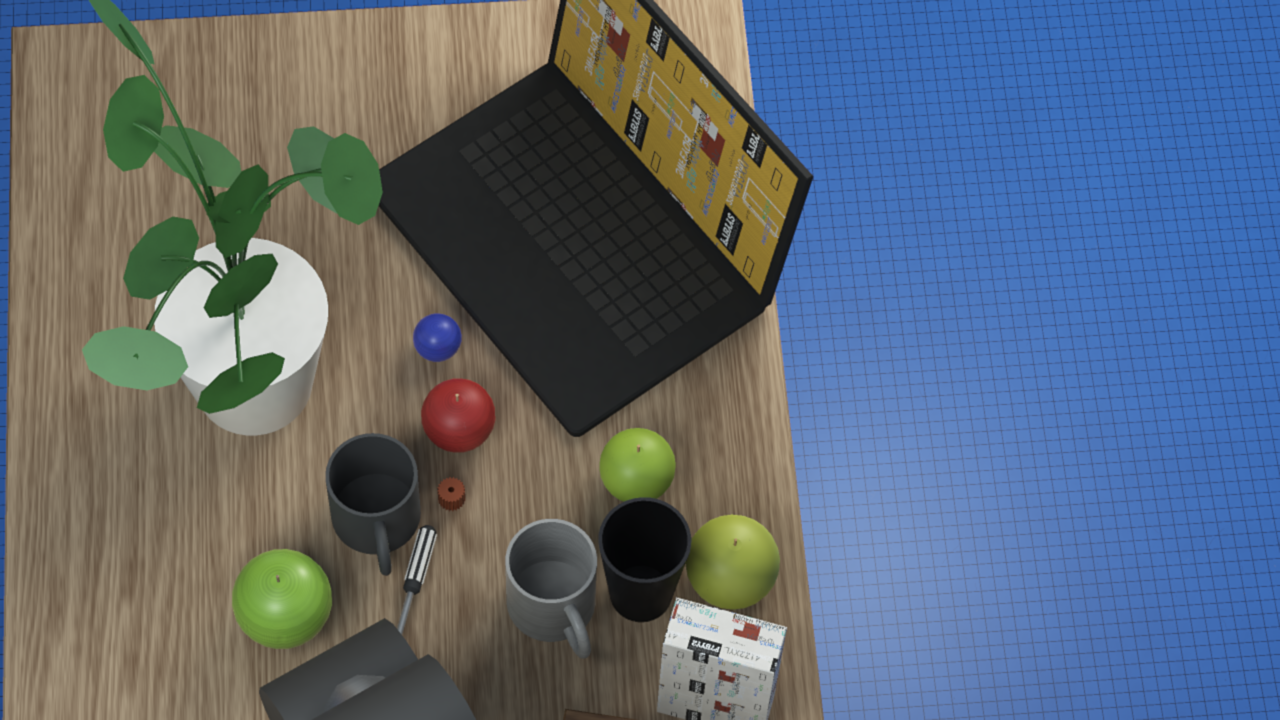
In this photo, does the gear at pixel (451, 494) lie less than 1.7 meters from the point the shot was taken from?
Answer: No
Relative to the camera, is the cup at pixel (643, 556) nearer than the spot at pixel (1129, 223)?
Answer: Yes
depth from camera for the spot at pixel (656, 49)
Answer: About 2.70 meters
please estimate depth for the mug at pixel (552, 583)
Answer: About 2.65 meters
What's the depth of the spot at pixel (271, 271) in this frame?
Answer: About 2.52 meters
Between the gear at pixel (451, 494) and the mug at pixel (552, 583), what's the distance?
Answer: About 0.12 meters
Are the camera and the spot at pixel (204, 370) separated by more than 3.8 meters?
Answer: No
